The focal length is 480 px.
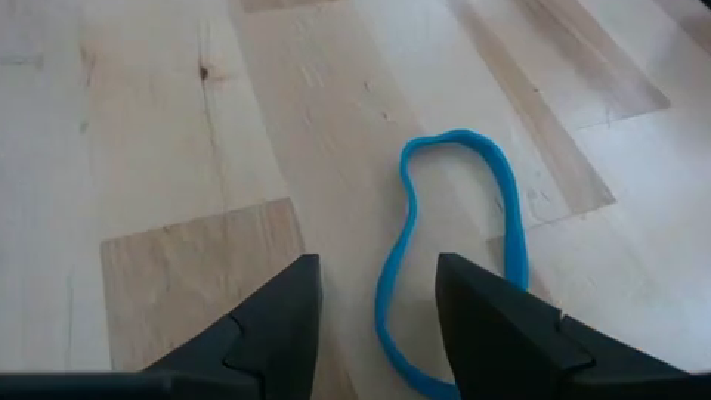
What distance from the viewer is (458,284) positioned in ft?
0.300

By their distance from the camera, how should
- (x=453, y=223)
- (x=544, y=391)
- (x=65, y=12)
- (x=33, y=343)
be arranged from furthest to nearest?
1. (x=65, y=12)
2. (x=453, y=223)
3. (x=33, y=343)
4. (x=544, y=391)

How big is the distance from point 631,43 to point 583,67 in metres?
0.027

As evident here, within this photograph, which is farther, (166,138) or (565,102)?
(565,102)

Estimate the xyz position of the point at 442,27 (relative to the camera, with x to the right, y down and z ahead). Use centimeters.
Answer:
(3.0, -6.0, 16.7)

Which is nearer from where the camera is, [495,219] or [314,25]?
[495,219]

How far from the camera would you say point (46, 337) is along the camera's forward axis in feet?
0.321

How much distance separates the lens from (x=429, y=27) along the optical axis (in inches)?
6.53

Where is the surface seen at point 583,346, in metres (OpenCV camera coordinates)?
(0.031, 0.020, 0.066)

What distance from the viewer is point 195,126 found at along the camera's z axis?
5.16 inches

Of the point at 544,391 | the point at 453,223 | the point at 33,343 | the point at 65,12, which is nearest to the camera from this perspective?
the point at 544,391

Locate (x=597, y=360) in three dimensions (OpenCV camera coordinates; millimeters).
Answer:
(31, 20, 62)

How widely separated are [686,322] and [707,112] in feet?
0.263

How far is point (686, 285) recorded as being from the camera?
124 millimetres

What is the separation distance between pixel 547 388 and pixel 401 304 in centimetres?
5.1

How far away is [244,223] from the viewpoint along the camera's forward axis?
117 millimetres

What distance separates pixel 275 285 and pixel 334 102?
72mm

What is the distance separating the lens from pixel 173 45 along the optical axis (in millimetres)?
147

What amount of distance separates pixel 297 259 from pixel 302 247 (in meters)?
0.013

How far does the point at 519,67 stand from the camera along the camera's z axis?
16.1cm

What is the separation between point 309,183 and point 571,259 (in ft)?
0.230

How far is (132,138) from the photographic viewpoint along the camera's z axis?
12.6 cm

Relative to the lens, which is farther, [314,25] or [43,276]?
[314,25]
